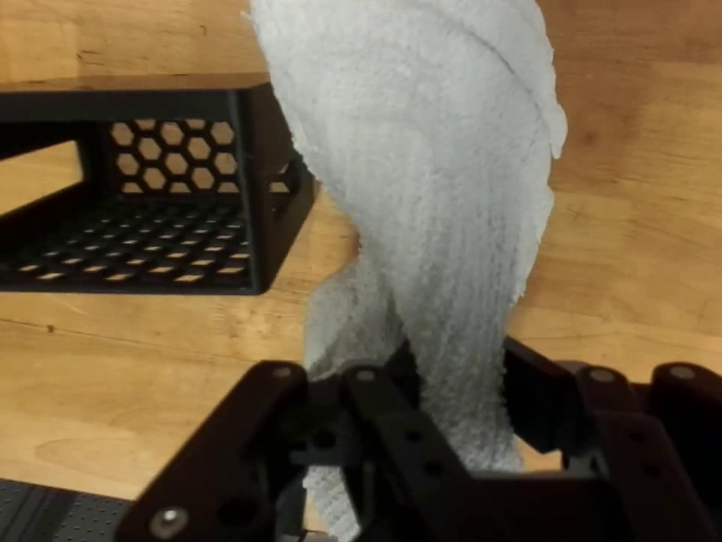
please estimate depth for the spot at (412,283)
Answer in inches. 5.5 inches
distance camera the box at (69,105)
Answer in inches. 7.6 inches
Estimate the distance between the camera and the towel at (431,150). Answer in inches. 5.3 inches
Give me the depth of the spot at (697,156). Answer in inches. 12.5 inches
Taking the spot at (250,415) as the reference, how far behind it is the spot at (687,291) in depth? Answer in inches. 9.6 inches
